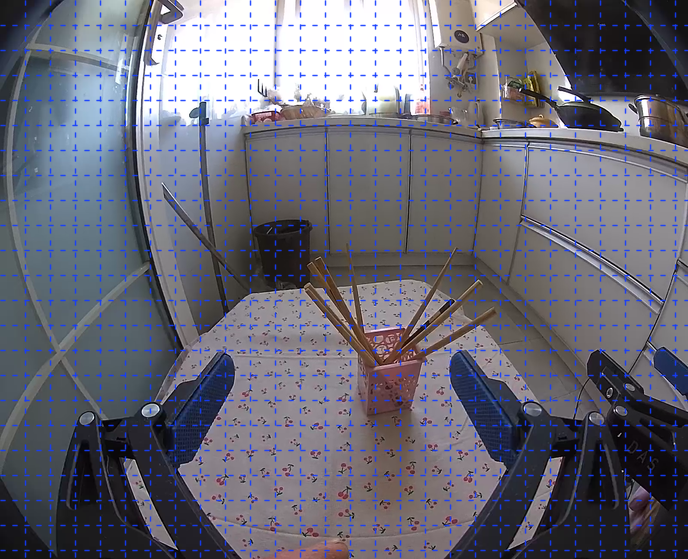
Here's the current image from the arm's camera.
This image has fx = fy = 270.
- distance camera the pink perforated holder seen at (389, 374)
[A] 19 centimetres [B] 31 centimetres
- B
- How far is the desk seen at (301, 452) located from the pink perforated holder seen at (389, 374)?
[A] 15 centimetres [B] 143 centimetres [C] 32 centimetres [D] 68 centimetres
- A
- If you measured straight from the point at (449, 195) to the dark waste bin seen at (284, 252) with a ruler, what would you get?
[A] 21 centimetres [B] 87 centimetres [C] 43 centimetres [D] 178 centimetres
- B
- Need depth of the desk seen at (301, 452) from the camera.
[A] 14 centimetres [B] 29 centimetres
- B
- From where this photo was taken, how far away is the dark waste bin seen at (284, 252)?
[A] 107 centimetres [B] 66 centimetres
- A
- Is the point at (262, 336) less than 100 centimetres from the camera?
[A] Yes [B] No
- A
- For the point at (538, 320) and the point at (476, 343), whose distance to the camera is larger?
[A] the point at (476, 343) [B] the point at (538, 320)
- B
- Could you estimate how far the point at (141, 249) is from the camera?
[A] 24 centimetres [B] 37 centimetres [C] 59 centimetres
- B
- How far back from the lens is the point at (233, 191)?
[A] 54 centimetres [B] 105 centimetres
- B
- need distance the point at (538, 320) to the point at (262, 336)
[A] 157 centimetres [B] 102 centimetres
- B
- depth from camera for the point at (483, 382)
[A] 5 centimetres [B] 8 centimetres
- B
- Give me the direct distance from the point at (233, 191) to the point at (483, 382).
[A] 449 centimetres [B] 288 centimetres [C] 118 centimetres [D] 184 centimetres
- C
